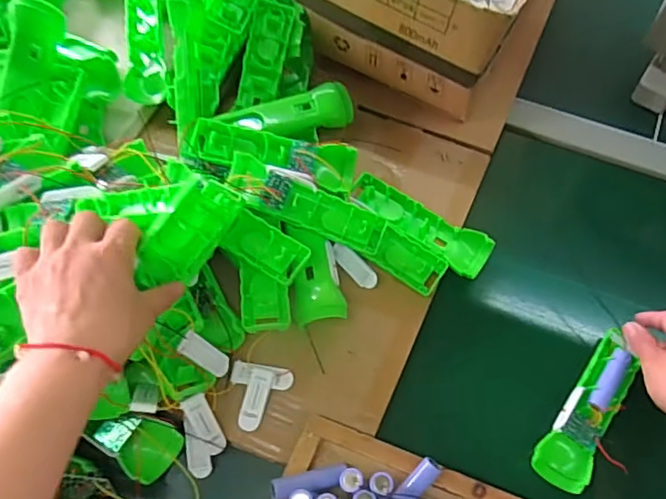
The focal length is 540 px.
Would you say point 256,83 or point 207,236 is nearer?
point 207,236

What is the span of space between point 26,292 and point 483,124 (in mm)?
498

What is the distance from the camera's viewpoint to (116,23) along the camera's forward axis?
74.7 centimetres

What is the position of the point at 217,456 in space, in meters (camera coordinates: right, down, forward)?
(-0.104, 0.191, 0.495)

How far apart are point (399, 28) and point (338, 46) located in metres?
0.114

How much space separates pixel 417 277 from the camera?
1.793 ft

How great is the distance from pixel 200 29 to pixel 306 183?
0.223 m

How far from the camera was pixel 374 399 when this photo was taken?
0.505 meters

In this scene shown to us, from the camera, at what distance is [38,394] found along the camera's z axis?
312mm

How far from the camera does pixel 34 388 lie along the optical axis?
314mm

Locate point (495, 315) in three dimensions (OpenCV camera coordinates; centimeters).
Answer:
(17.5, 7.1, 55.8)

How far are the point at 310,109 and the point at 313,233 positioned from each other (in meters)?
0.165

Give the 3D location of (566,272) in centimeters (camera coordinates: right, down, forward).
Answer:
(48.1, 4.7, 107.2)

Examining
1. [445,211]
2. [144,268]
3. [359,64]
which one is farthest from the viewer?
[359,64]

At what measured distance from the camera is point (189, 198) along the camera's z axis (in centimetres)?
42.1

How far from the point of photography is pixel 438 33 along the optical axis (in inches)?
21.73

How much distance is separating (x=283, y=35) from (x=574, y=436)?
21.05 inches

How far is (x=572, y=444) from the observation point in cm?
46.0

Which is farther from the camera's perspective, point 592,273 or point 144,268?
point 592,273

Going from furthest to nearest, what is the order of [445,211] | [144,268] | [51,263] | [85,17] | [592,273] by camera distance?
[592,273] > [85,17] > [445,211] > [144,268] > [51,263]

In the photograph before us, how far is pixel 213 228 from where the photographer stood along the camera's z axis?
0.444 metres

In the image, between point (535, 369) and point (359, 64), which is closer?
point (535, 369)

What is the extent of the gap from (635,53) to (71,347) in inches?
30.82
